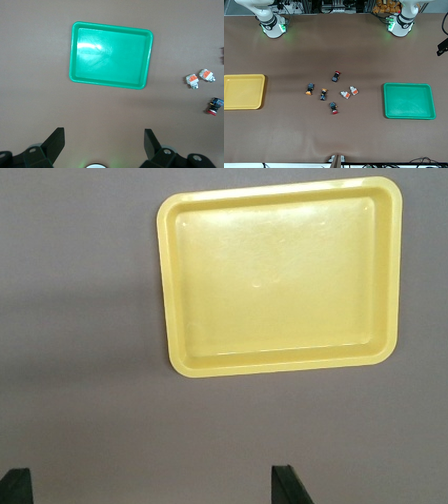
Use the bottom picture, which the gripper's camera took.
Measured from the camera, the yellow tray at pixel x=282, y=276 is 594 mm away.
The real-world width of the yellow tray at pixel x=282, y=276 is close to 335 mm.
